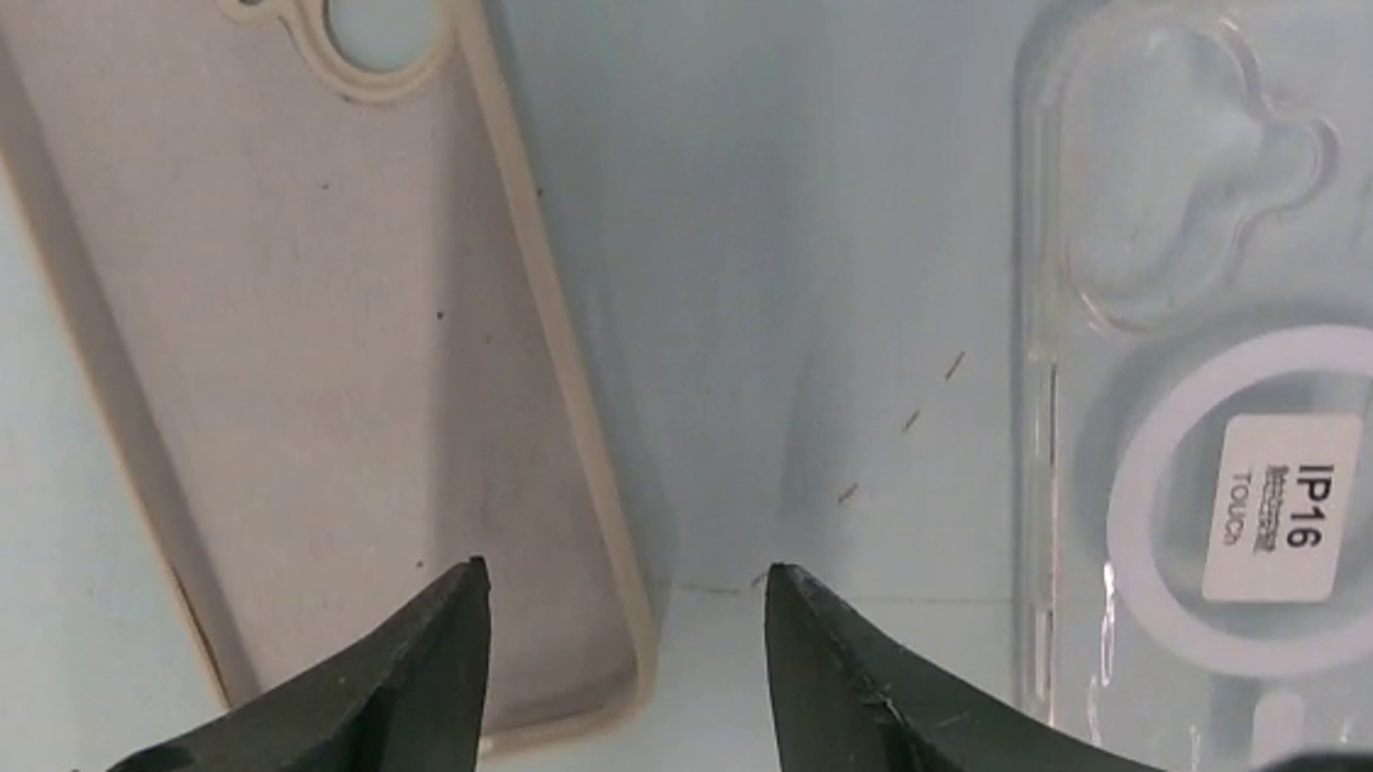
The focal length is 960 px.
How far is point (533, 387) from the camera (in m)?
0.16
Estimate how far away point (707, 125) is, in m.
0.15
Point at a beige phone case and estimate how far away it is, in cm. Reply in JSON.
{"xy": [289, 238], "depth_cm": 15.3}
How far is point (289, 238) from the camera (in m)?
0.15
